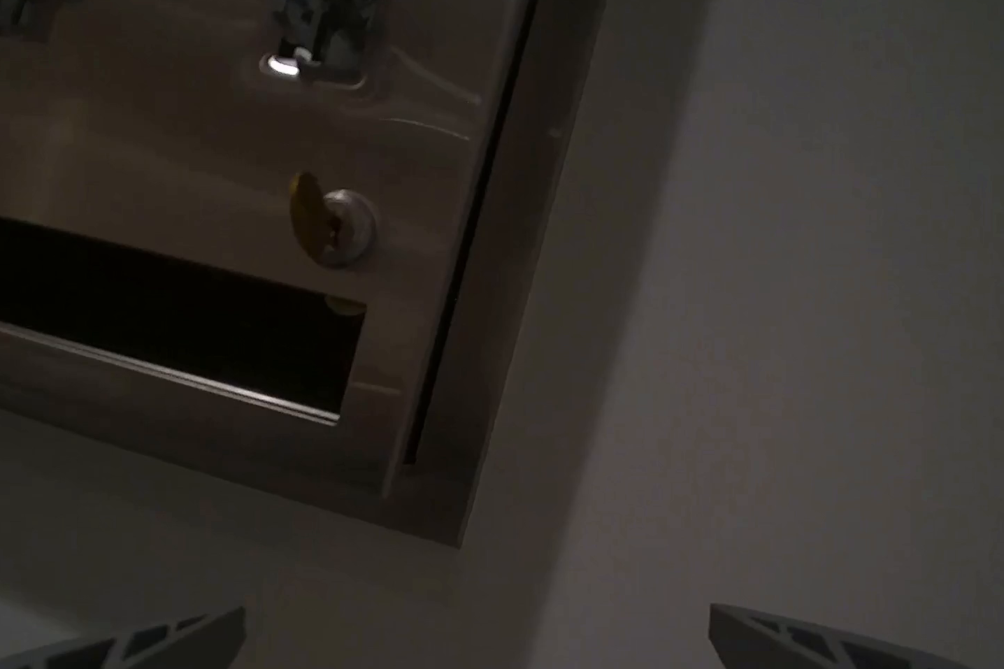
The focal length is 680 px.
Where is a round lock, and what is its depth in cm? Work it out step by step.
Position in the image: (342, 226)
Endpoints: (289, 208), (374, 244)
Span in pixels = √((374 - 289)² + (244 - 208)²) = 92 px
Actual span ≈ 2.7 cm
Depth = focal length · actual span / span in pixels = 680 · 2.7 / 92 = 20.0 cm
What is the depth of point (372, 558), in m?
0.260
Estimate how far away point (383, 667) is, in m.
0.261
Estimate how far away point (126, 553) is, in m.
0.268
